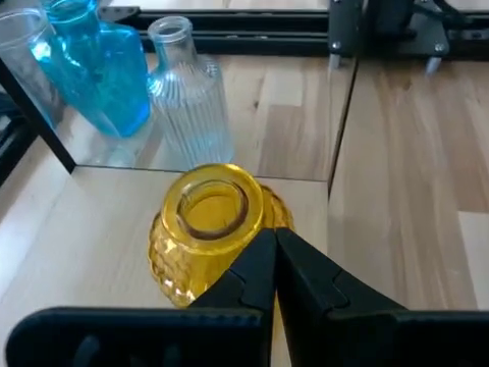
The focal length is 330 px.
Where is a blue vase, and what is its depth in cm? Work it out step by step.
Position in the image: (90, 57)
Endpoints: (62, 96), (123, 26)
Apparent size = √((123 − 62)² + (96 − 26)²) = 93 px
Physical size ≈ 8.0 cm
Depth = focal length × physical size / apparent size = 330 × 8.0 / 93 = 28.4 cm
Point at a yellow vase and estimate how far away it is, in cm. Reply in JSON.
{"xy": [219, 207], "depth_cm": 13.0}
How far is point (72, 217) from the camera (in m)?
0.235
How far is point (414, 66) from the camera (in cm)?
37.2
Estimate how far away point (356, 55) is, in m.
0.372
